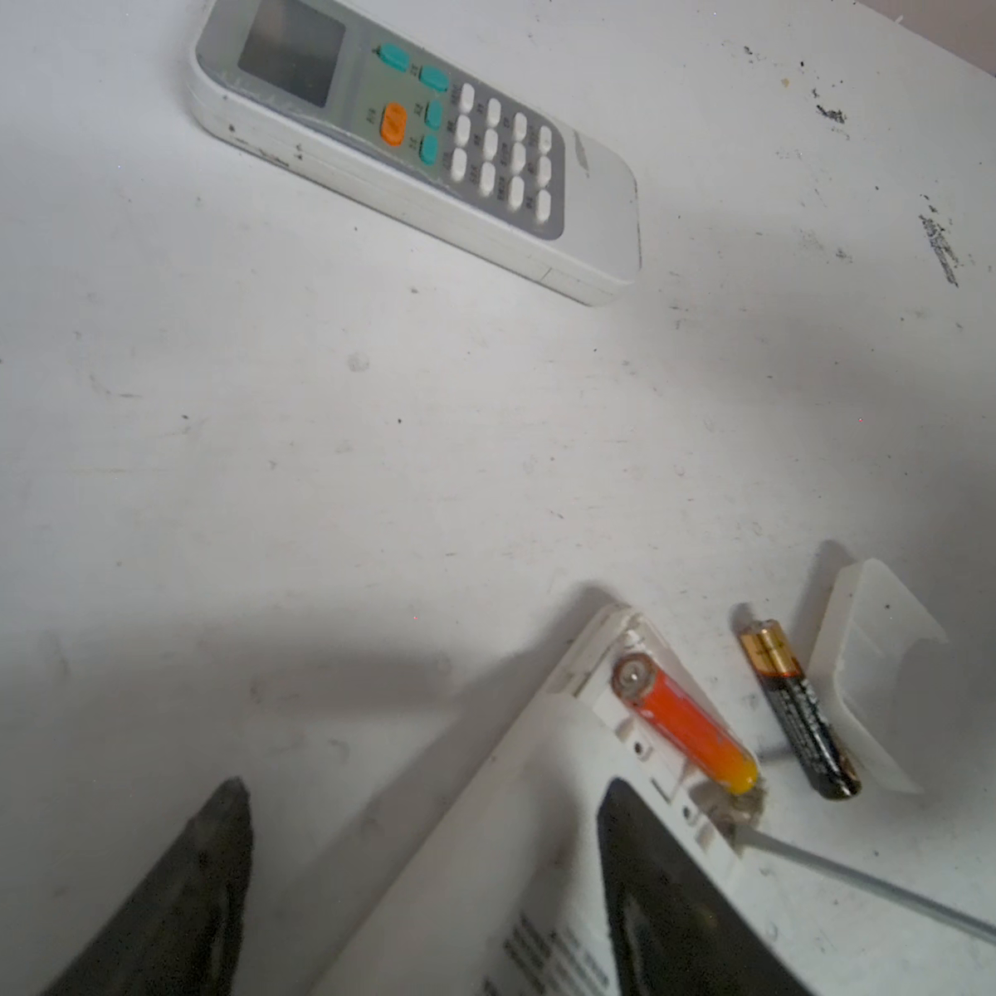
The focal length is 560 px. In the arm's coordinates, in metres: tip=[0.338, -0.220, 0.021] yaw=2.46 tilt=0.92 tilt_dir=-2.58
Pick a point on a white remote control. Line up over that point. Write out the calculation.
White remote control: pixel (316, 88)
Spot straight below the gripper: (382, 799)
Offset right in the picture ~ -0.027 m
Offset up in the picture ~ 0.153 m
Picture right, in the arm's axes = (cos(yaw), sin(yaw)) = (cos(2.46), sin(2.46)) = (-0.777, 0.630)
Picture up, in the arm's axes = (-sin(yaw), cos(yaw)) = (-0.630, -0.777)
Move = offset right * picture right + offset up * picture up = -0.027 * (-0.777, 0.630) + 0.153 * (-0.630, -0.777) = (-0.075, -0.136) m
Target = tip + move = (0.338, -0.220) + (-0.075, -0.136) = (0.263, -0.356) m
Distance to move = sqrt((-0.075)**2 + (-0.136)**2) = 0.155 m
Already lined up (within 0.02 m)? 0.155 >= 0.02, so no
